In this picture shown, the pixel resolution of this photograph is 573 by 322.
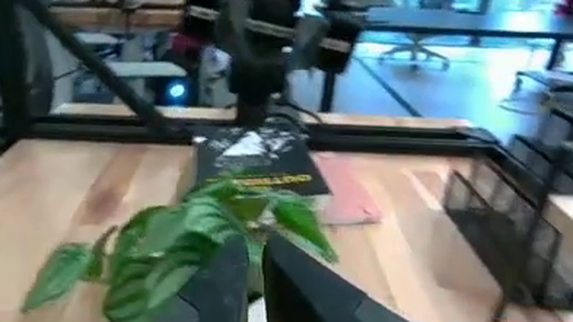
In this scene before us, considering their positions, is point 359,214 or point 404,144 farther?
point 404,144

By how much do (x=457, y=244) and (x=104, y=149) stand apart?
1.637ft

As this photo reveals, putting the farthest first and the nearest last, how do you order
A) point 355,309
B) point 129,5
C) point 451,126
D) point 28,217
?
point 129,5 > point 451,126 > point 28,217 > point 355,309

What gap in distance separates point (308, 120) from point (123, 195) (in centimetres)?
40.8

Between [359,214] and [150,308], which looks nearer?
[150,308]

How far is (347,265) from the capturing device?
1.569 ft

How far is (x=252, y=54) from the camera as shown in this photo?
20.63 inches

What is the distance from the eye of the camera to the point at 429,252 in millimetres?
517

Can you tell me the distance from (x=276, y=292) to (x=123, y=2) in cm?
285.8

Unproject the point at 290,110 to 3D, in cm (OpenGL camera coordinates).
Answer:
(0.5, 9.4, -89.1)

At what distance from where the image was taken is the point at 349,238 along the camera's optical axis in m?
0.528

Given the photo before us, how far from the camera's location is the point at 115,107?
0.866 m

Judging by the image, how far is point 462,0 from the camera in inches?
175.59

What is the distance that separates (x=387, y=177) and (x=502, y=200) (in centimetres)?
18.7

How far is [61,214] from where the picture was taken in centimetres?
51.4

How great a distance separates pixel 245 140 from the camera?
62.3 centimetres

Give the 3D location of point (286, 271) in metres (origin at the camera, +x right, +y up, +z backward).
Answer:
(0.000, -0.020, -0.085)

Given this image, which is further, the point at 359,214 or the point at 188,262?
the point at 359,214

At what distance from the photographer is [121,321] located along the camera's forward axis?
0.988ft

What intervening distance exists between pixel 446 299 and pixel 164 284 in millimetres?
290

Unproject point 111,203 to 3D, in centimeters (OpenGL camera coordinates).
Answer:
(-21.1, -5.1, -55.0)

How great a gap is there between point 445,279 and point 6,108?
0.656 metres

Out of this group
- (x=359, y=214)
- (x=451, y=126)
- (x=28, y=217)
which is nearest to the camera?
(x=28, y=217)
